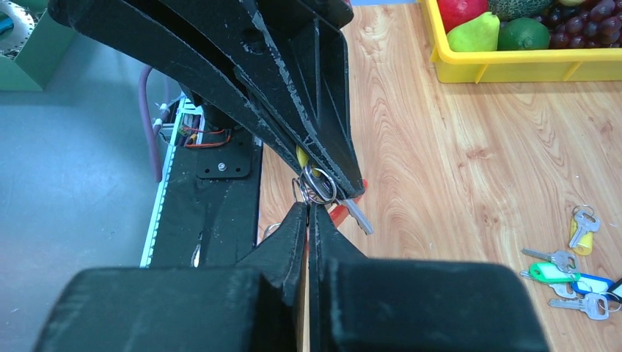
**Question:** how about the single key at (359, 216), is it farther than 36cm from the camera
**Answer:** No

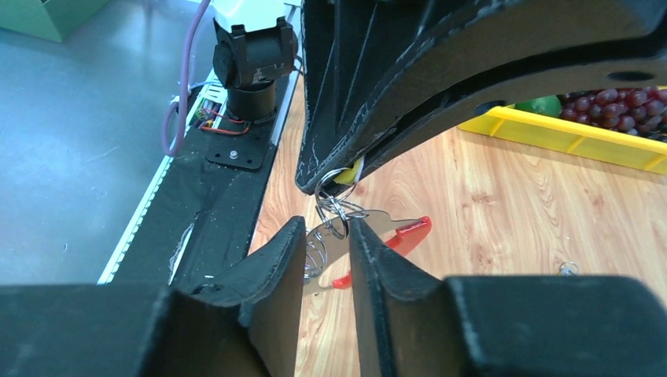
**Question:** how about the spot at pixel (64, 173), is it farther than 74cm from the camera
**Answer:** No

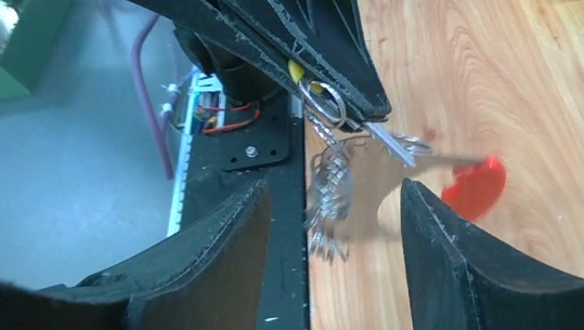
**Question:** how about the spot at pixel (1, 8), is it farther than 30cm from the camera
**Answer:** Yes

